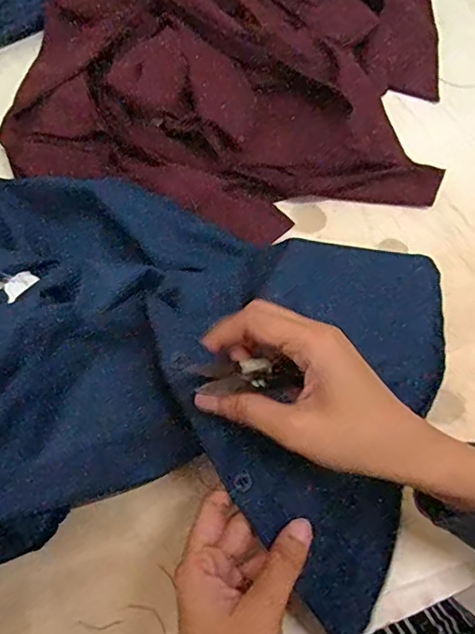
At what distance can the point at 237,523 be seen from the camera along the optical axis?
336 mm

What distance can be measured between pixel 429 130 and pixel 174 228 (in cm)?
31.7

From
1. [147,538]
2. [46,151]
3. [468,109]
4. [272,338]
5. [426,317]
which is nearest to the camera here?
[272,338]

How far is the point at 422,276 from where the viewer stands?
1.633ft

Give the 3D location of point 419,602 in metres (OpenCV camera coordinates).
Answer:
(0.123, 0.195, 0.384)

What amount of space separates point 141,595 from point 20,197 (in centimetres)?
36.6

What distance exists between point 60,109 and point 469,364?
0.460 meters

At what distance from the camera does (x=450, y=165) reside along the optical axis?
585 millimetres

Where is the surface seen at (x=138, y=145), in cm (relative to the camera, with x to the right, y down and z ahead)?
(-9.9, -17.1, 53.1)

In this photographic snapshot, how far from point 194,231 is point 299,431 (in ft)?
0.846

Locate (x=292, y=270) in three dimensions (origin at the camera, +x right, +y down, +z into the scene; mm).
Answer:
(48, -41, 489)

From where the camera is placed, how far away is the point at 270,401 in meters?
0.307

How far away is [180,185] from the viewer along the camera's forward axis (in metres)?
0.528

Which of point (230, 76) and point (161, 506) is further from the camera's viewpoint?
point (230, 76)

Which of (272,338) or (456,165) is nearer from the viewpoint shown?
(272,338)

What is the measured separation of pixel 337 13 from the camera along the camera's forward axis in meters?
0.643

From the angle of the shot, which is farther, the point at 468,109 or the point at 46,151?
the point at 468,109

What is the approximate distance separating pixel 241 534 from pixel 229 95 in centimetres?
41.1

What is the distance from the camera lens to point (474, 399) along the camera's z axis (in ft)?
1.513

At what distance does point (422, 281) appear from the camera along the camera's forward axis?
1.626 ft

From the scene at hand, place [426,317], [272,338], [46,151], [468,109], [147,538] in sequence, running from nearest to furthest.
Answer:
[272,338] < [147,538] < [426,317] < [46,151] < [468,109]

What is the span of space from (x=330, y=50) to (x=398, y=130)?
115mm

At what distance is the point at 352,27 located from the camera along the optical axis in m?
0.641
